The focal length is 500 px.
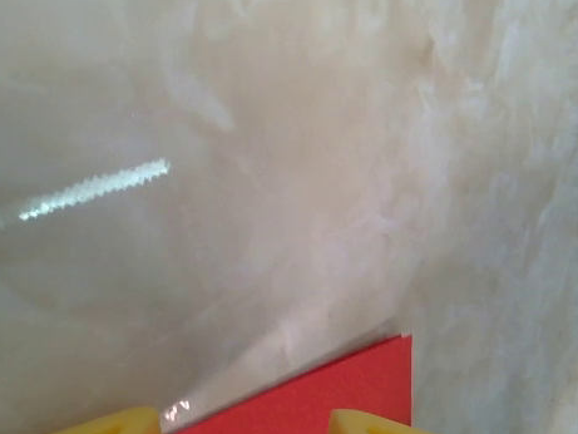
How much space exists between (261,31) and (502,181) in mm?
130

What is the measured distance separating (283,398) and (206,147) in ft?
0.20

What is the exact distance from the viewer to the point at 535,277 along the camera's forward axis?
0.23m

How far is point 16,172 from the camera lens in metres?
0.07

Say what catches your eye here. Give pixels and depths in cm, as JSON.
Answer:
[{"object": "table", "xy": [223, 134], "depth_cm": 10.2}]

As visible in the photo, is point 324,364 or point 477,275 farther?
point 477,275

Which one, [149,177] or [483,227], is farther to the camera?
[483,227]

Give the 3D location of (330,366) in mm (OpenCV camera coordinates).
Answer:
(11, 39, 128)

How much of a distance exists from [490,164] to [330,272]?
0.319 ft

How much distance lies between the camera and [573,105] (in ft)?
0.84

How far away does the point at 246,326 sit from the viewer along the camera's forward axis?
10.8cm

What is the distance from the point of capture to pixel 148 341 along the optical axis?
3.54 inches

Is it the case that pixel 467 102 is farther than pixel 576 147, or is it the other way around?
pixel 576 147

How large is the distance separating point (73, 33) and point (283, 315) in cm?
7.3

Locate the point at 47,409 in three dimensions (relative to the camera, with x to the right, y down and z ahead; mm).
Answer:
(-40, 32, 76)

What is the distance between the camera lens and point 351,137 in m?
0.13

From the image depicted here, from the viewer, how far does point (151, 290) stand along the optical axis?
0.295 ft

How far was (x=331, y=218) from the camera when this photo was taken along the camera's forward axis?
5.02 inches
